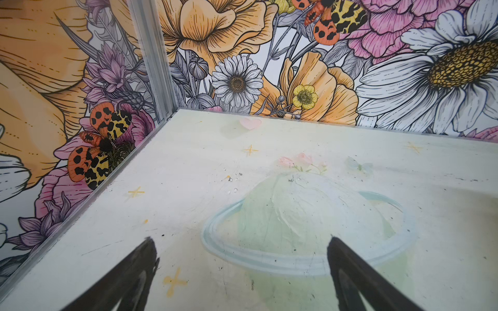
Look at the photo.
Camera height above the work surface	20.9 cm.
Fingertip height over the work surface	11.1 cm.
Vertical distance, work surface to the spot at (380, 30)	17.4 cm.
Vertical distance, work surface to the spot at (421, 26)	18.2 cm.
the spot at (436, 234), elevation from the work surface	0.0 cm.
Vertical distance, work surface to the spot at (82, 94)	9.6 cm.
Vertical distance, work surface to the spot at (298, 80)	7.5 cm.
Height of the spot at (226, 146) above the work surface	0.0 cm.
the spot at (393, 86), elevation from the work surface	8.0 cm.
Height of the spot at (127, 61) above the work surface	11.4 cm.
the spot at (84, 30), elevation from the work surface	17.1 cm.
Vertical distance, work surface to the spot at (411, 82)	9.0 cm.
